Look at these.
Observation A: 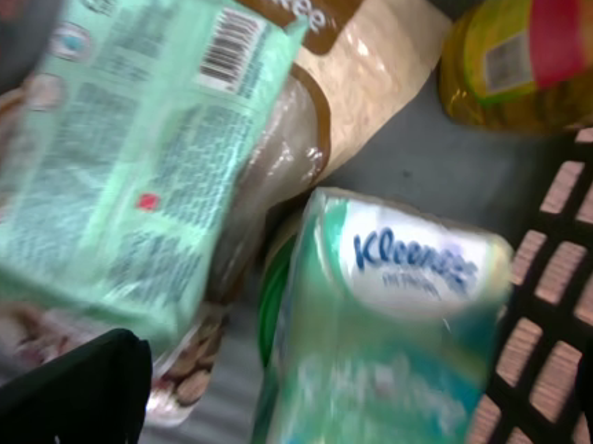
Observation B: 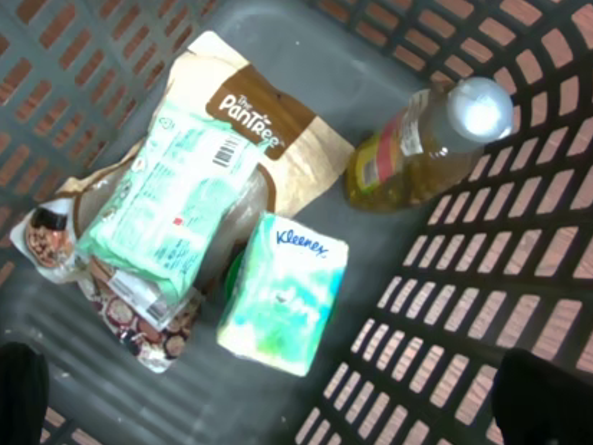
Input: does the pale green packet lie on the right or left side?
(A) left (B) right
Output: A
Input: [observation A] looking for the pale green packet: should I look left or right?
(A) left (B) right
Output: A
